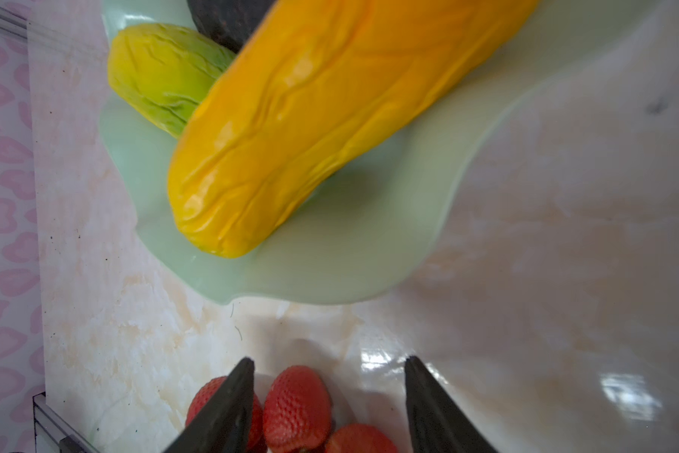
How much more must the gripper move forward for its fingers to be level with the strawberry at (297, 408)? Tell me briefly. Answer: Approx. 12 mm.
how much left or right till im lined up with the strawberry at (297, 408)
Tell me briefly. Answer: My estimate is 13 mm left.
